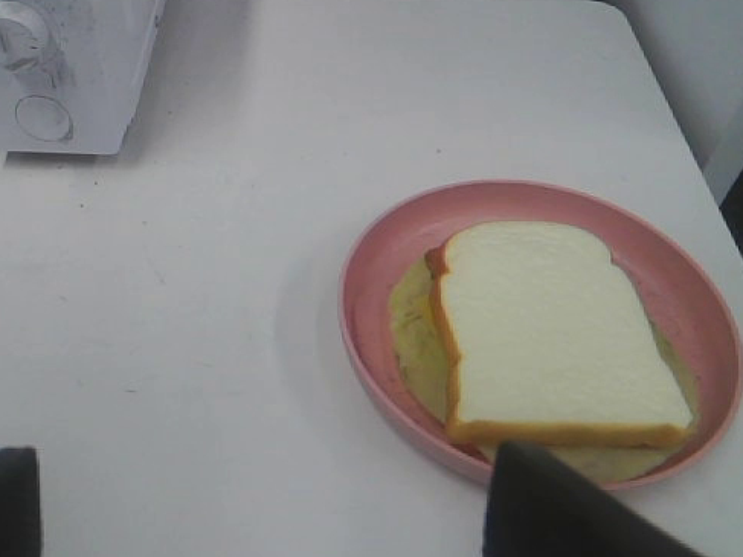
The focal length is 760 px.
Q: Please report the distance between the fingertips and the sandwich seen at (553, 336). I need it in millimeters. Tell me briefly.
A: 290 mm from the fingertips.
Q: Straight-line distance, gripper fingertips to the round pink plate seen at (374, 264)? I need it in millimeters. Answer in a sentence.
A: I'd put it at 344 mm.
